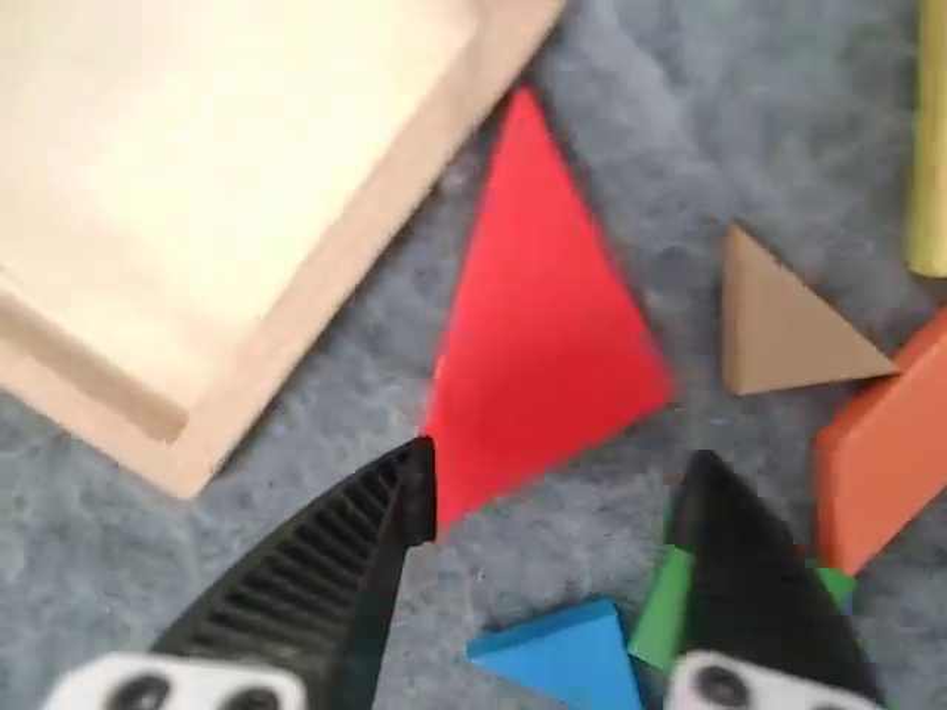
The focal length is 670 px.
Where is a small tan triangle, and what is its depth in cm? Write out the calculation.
Pixel: (784, 327)
Edge pixels: (729, 391), (817, 294)
Size in pixels = sqrt((817 - 729)^2 + (391 - 294)^2) = 131 px
Physical size ≈ 2.5 cm
Depth = focal length * physical size / size in pixels = 670 * 2.5 / 131 = 12.8 cm
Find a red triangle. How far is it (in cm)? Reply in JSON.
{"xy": [540, 312], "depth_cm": 13.3}
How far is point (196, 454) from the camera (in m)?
0.135
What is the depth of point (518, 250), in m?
0.130
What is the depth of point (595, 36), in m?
0.126
